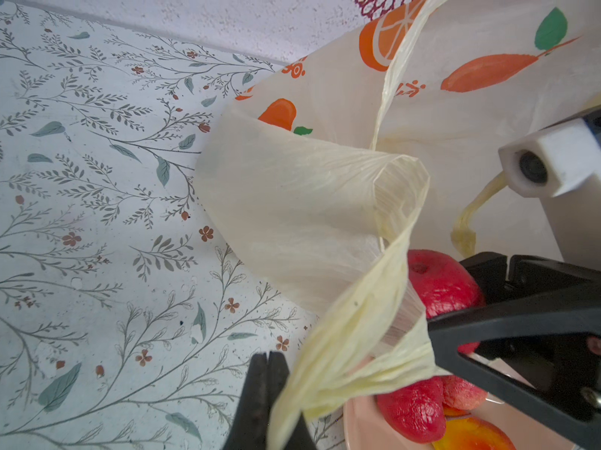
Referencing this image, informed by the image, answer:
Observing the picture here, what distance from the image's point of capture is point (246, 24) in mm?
434

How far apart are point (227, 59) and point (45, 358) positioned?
430mm

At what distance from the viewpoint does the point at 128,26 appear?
0.376 metres

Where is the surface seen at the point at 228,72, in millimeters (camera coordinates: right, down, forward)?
(-117, -232, 394)

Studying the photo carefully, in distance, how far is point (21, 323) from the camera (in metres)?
0.183

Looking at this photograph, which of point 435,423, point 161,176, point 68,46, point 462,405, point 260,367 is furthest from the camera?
point 68,46

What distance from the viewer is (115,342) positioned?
0.203 m

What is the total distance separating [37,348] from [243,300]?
17.3 centimetres

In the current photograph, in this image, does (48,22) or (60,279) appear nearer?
(60,279)

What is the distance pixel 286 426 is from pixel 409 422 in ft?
0.718

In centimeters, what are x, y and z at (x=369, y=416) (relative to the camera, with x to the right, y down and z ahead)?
(6.1, 16.5, 24.2)

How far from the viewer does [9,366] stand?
0.562 ft

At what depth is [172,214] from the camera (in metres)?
0.268

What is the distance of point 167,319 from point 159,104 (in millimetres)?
264

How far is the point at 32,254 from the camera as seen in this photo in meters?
0.203

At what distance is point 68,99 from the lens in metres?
0.276

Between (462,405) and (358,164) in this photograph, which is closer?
(358,164)

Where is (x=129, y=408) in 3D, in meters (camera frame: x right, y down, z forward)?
(-0.139, 0.140, 0.191)

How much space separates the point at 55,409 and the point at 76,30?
1.455ft

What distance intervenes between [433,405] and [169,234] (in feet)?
0.938

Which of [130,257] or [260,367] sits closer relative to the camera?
[260,367]

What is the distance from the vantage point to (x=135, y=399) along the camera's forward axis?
19.4 centimetres

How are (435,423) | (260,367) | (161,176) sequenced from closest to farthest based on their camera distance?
1. (260,367)
2. (435,423)
3. (161,176)
